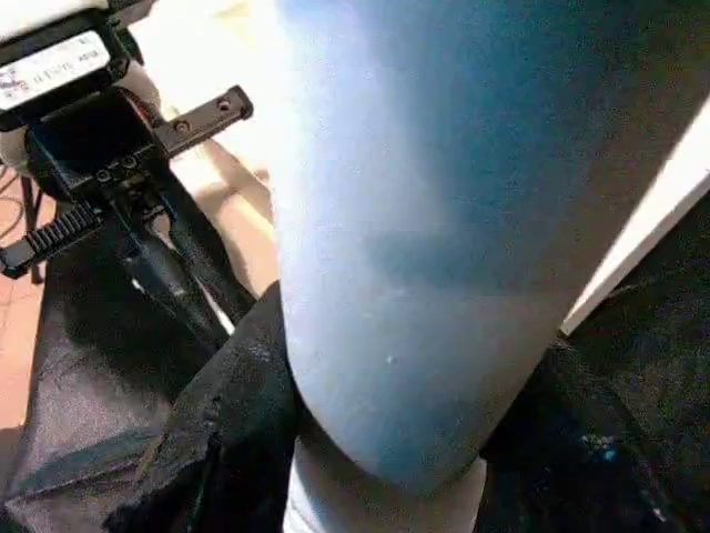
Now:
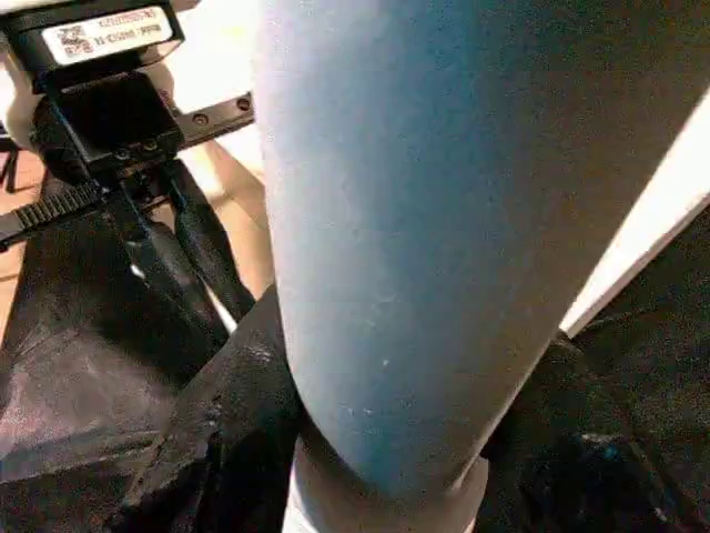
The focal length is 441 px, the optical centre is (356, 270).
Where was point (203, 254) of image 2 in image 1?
[198, 263]
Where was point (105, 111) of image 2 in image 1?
[88, 143]
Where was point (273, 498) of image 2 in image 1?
on the gripper
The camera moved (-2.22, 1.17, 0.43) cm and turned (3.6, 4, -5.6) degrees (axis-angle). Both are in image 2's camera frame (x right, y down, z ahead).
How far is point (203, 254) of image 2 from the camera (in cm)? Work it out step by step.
Same point in image 1: (198, 263)
Lens distortion: small
With the camera's turn undone = (198, 263) rotated by (-3.6, -4, 5.6) degrees = (162, 274)
Disparity in x = 162 - 203 = -41 px
Pixels from centre = 162 - 356 = -194 px
Depth = (focal length * move right - pixels from centre * move ahead) / disparity = (441 * (-2.22) - (-194) * 0.43) / (-41) = (-979.02 - (-83.42)) / (-41) = -895.6 / (-41) = 21.8 cm
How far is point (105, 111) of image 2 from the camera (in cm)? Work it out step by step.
Same point in image 1: (88, 143)
Lens distortion: small
With the camera's turn undone = (88, 143) rotated by (-3.6, -4, 5.6) degrees = (62, 140)
Disparity in x = 62 - 105 = -43 px
Pixels from centre = 62 - 356 = -294 px
Depth = (focal length * move right - pixels from centre * move ahead) / disparity = (441 * (-2.22) - (-294) * 0.43) / (-43) = (-979.02 - (-126.42)) / (-43) = -852.6 / (-43) = 19.8 cm
